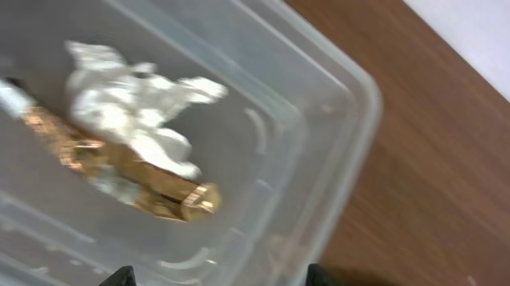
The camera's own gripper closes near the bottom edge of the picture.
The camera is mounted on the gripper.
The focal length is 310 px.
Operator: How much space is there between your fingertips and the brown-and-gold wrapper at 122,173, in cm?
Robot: 13.9 cm.
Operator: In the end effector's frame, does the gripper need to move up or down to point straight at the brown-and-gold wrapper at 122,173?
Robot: Down.
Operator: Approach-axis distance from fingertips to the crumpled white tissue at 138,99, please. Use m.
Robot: 0.135 m.
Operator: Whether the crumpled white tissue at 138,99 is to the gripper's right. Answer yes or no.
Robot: No.
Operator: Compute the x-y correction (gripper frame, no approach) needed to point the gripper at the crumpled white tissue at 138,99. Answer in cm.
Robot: Left by 5.6 cm and up by 2.5 cm.
